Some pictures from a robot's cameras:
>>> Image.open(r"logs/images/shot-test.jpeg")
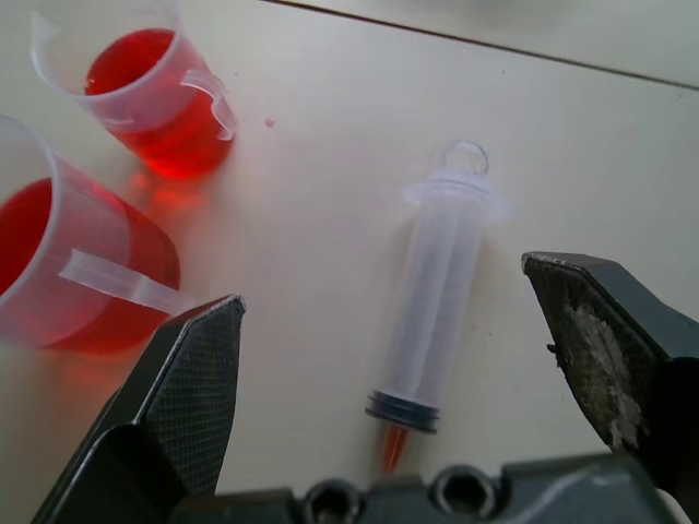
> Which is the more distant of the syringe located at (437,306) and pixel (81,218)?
syringe located at (437,306)
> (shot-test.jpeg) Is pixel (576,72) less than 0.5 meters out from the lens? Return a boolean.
true
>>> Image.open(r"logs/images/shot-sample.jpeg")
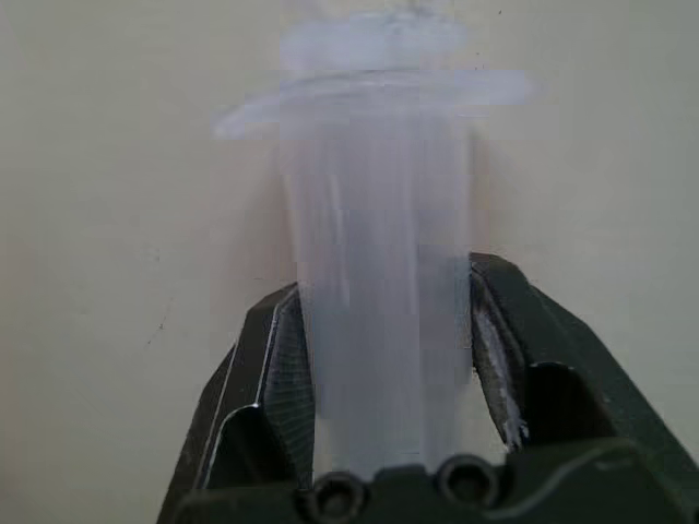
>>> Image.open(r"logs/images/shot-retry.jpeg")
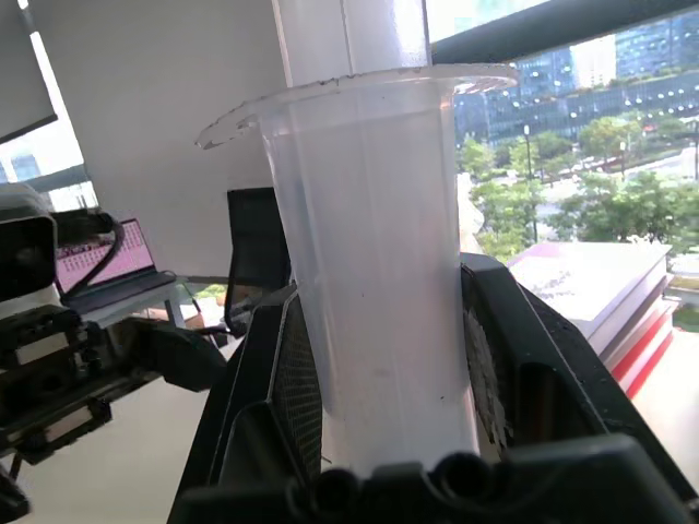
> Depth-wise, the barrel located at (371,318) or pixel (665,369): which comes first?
barrel located at (371,318)
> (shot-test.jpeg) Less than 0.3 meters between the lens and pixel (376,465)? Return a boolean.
true
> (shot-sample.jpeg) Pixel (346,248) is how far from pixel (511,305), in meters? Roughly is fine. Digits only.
0.03
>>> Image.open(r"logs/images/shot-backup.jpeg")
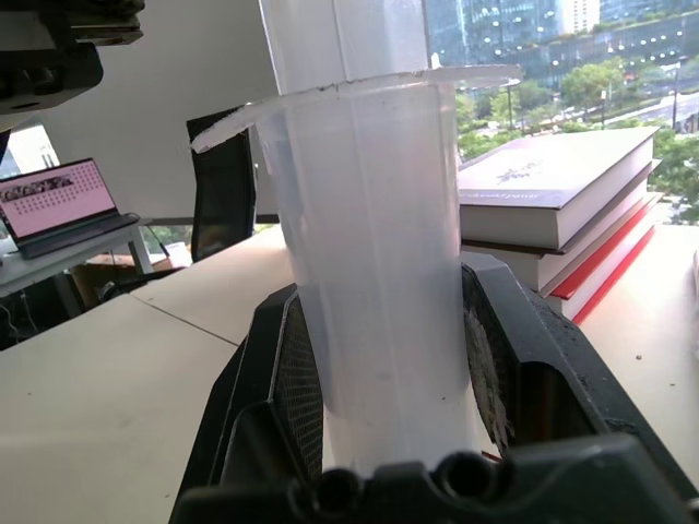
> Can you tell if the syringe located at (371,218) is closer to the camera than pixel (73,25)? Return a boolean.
true
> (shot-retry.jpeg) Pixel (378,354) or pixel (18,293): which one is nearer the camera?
pixel (378,354)
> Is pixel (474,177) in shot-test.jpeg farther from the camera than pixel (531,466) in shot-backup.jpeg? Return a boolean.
true
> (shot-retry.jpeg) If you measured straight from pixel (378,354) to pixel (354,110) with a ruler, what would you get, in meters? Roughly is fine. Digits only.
0.04
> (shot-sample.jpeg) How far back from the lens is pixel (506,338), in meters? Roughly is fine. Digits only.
0.07
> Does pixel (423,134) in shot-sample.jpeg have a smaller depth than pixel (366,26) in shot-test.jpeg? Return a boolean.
true
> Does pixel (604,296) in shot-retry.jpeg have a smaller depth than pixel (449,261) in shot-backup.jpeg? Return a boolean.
false
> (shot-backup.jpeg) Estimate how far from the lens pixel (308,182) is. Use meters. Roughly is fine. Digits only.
0.07
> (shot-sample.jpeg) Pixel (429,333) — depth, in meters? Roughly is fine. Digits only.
0.08
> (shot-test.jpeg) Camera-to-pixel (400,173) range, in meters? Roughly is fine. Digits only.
0.24
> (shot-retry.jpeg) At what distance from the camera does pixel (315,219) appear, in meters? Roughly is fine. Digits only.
0.08
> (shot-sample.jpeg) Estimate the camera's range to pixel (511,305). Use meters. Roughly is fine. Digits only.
0.07
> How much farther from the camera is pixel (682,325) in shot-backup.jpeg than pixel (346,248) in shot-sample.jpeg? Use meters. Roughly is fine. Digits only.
0.21
